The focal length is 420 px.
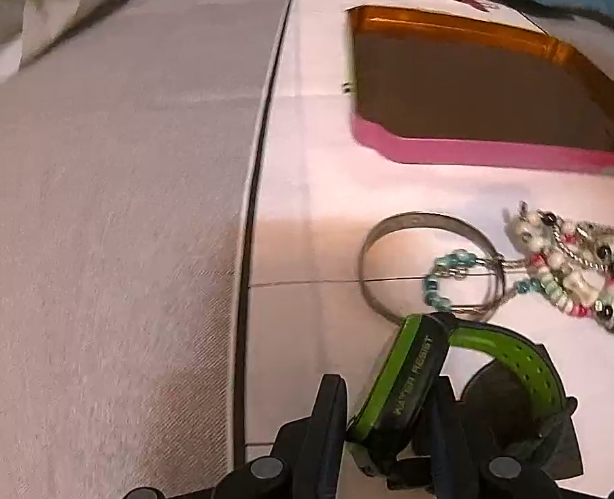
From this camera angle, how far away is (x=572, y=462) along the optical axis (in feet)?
0.38

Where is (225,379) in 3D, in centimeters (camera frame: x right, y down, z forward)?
(-3.2, 4.8, 15.1)

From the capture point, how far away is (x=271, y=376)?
15.1 cm

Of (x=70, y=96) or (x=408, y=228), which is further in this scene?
(x=70, y=96)

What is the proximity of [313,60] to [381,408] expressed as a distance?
30.2cm

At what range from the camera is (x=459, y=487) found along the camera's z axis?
0.07 metres

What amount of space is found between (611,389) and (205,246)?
19.2 cm

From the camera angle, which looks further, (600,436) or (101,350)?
(101,350)

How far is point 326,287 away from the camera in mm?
176

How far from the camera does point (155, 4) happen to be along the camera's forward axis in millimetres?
496

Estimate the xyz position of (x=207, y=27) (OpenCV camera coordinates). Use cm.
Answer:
(-11.9, -24.1, 40.6)

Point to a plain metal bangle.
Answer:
(429, 264)

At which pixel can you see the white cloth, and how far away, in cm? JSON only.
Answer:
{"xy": [307, 200], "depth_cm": 21.1}

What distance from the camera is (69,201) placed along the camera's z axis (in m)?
0.22

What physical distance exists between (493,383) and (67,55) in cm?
53.5

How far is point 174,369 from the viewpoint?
15.4 cm

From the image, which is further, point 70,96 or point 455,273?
point 70,96

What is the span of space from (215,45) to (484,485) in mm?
401

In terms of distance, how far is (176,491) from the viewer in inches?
4.83
